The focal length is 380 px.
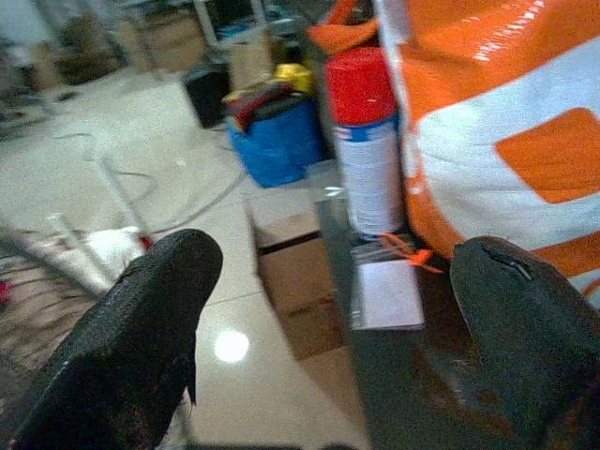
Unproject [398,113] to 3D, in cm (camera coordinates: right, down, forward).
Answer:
(9.3, -11.0, 37.3)

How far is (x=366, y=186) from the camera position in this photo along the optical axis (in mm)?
420

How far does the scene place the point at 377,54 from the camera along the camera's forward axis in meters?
0.35

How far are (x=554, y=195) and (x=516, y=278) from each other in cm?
21.7

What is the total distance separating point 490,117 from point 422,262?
7.70 inches

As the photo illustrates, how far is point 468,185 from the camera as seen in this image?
0.927 ft

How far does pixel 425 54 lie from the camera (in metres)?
0.27

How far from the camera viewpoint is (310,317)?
0.95 meters

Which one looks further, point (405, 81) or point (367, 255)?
point (367, 255)

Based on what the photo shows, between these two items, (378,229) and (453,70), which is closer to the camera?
(453,70)

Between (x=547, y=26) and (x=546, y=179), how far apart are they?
92 millimetres

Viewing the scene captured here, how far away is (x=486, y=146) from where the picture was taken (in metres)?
0.26

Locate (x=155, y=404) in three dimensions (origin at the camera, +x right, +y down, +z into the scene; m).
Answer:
(-0.026, 0.031, 0.067)

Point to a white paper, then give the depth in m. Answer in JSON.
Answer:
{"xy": [389, 293], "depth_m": 0.388}

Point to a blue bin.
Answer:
(277, 141)

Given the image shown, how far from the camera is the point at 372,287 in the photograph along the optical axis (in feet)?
1.31

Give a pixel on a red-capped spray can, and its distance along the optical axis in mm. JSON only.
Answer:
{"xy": [370, 141], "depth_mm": 382}

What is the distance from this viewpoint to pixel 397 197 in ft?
1.41

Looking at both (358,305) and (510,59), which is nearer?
(510,59)

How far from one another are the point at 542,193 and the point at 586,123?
0.05 metres
